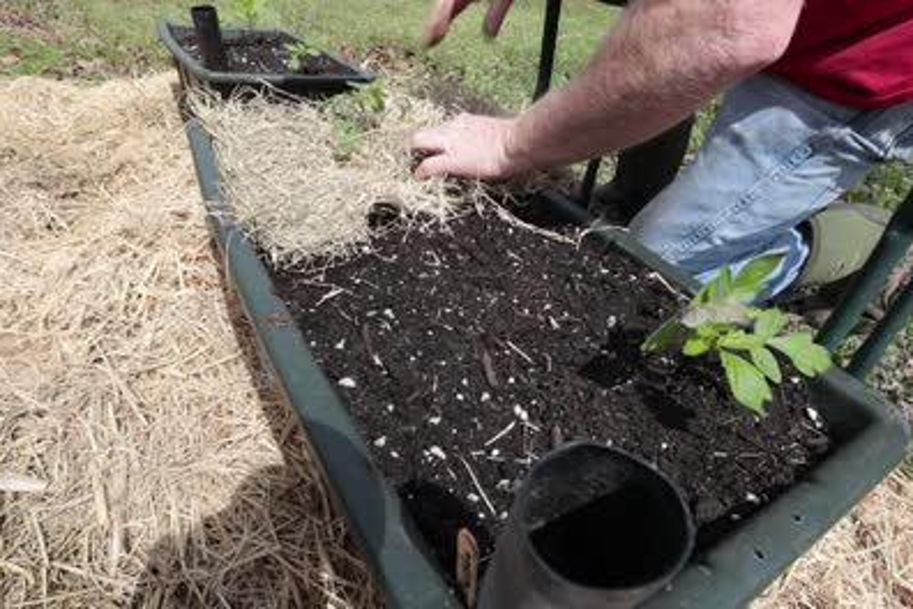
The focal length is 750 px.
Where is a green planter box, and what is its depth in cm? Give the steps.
Position in the image: (257, 79)
Endpoints: (171, 56), (370, 81)
Size in pixels = √((370 − 171)² + (81 − 56)²) = 201 px
Real size ≈ 35.3 cm
Depth = focal length × real size ÷ size in pixels = 750 × 35.3 ÷ 201 = 131.7 cm
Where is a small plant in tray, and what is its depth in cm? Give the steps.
Position in the image: (741, 333)
Endpoints: (688, 307), (817, 372)
Size in pixels = √((817 − 688)² + (372 − 307)²) = 144 px
Real size ≈ 13.4 cm
Depth = focal length × real size ÷ size in pixels = 750 × 13.4 ÷ 144 = 69.8 cm
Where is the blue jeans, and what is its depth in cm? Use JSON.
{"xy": [778, 174], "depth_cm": 102.2}
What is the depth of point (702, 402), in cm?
73.9
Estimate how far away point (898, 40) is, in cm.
89.0
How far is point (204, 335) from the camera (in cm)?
105.7
